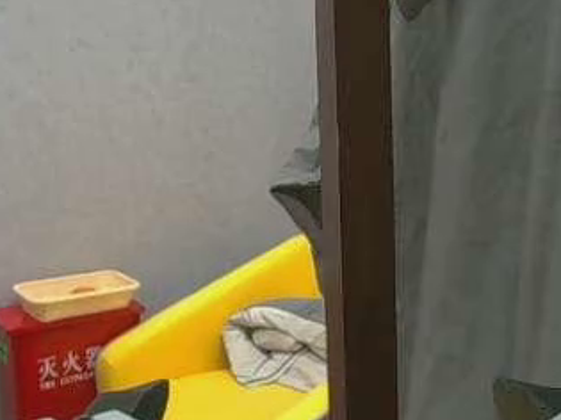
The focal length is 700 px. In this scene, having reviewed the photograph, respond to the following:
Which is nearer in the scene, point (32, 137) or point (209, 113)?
point (32, 137)

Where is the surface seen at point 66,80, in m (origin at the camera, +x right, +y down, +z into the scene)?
(-0.572, -0.346, 1.906)

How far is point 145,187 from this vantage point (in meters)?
2.053

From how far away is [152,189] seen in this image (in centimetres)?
206.8

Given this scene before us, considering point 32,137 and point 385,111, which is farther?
point 32,137

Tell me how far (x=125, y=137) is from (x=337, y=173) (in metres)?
1.671

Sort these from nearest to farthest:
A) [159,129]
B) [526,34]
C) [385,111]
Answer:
[526,34] → [385,111] → [159,129]

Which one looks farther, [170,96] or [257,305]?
[170,96]

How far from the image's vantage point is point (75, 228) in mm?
1943

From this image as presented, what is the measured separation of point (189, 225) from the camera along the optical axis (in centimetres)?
214.5

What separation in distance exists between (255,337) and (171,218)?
1.676 feet

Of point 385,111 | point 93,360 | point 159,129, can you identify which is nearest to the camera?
point 385,111

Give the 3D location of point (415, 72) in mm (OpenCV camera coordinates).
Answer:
(78, -79, 403)

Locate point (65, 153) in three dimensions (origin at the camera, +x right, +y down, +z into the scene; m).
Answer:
(-0.581, -0.151, 1.915)

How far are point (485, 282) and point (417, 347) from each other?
0.064 m

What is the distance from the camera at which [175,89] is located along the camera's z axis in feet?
6.856

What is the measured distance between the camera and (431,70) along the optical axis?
393 millimetres

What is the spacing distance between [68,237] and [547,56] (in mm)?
1808

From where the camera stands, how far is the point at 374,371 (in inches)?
16.75

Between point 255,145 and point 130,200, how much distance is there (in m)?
0.457

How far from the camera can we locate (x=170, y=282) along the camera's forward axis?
2118 millimetres

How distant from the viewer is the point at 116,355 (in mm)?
1729

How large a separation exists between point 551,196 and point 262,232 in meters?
2.049
